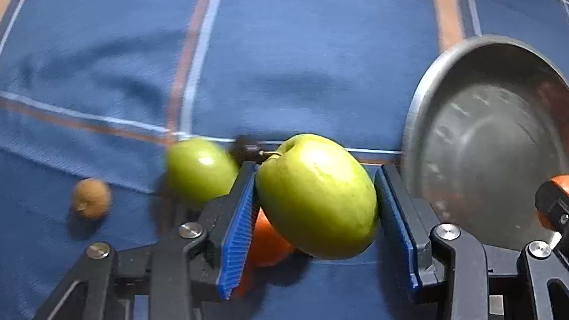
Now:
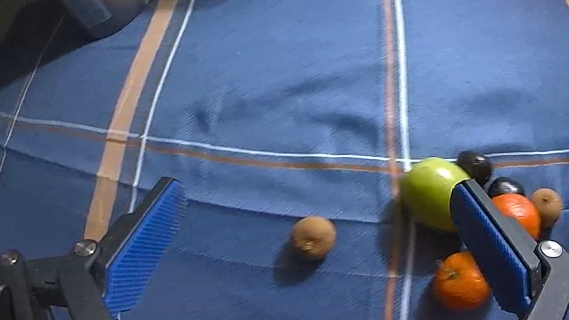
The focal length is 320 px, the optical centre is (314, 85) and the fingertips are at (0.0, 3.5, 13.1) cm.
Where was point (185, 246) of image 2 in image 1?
[8, 195]
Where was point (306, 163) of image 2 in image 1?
[96, 126]
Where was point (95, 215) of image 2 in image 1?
out of view
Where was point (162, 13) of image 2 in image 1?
out of view
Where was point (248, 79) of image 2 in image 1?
[69, 38]
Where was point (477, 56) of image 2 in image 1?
[295, 32]
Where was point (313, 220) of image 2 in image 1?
[89, 182]
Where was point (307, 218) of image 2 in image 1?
[87, 180]
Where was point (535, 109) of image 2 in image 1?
[349, 98]
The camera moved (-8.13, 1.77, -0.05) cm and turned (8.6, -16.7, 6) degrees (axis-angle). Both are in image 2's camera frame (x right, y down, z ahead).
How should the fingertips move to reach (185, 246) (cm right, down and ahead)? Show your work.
Same point in image 1: (8, 195)
Lens distortion: too large to triangulate
Depth by eye ≈ 18.7 cm
Right of the camera ≈ -8.8 cm
Down from the camera ≈ 11.0 cm
From the fingertips = (right, down, depth) - fingertips = (-8.8, 11.0, 18.7) - (0.0, 3.5, 13.1) = (-8.8, 7.5, 5.6) cm
Is that point where the fingertips would close? no
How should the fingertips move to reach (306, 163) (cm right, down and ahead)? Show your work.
Same point in image 1: (96, 126)
Lens distortion: too large to triangulate
Depth by eye ≈ 21.0 cm
Right of the camera = (x - centre x) · depth / focal length = (306 - 314) · 21.0 / 320 = -0.5 cm
Down from the camera = (y - centre y) · depth / focal length = (163 - 85) · 21.0 / 320 = 5.1 cm
From the fingertips = (right, down, depth) - fingertips = (-0.5, 5.1, 21.0) - (0.0, 3.5, 13.1) = (-0.5, 1.6, 7.9) cm
Is that point where the fingertips would close? no
